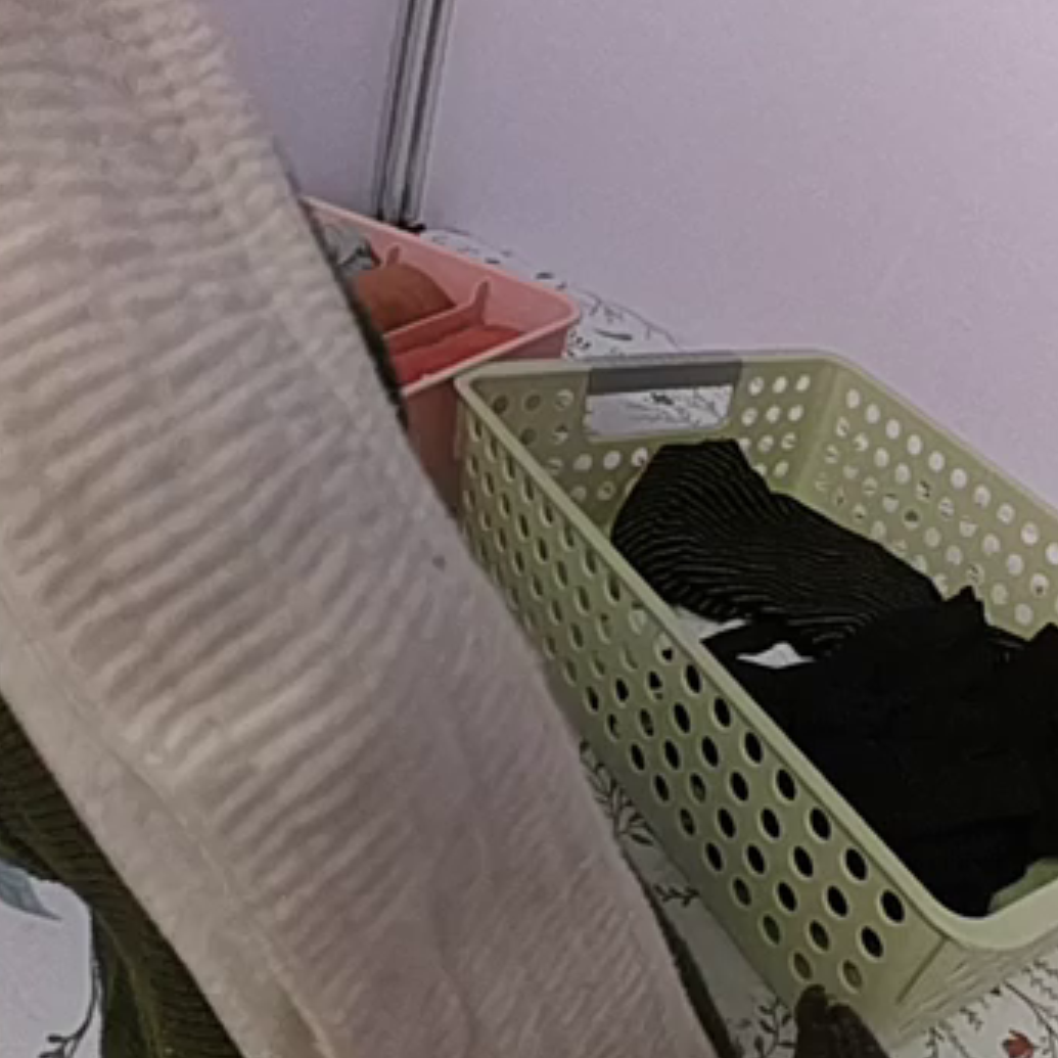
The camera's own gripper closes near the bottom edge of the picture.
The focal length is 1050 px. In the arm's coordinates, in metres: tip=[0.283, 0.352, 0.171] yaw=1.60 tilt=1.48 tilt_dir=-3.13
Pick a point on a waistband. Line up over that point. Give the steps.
Waistband: at (188, 559)
Where the gripper would land: below the image
Offset right in the image ≈ -0.035 m
Offset up in the image ≈ -0.012 m, ignoring height (the point only appears above the landing spot because of the viewpoint)
Image right, in the arm's axes = (cos(yaw), sin(yaw)) = (cos(1.60), sin(1.60)) = (-0.029, 1.000)
Image up, in the arm's axes = (-sin(yaw), cos(yaw)) = (-1.000, -0.029)
Move = offset right × image right + offset up × image up = -0.035 × (-0.029, 1.000) + (-0.012) × (-1.000, -0.029) = (0.013, -0.035) m
Goal = tip + move = (0.283, 0.352) + (0.013, -0.035) = (0.296, 0.317) m
Distance to move = √(0.013² + (-0.035)²) = 0.037 m
Lined up already (within 0.02 m)? 0.037 ≥ 0.02, so no
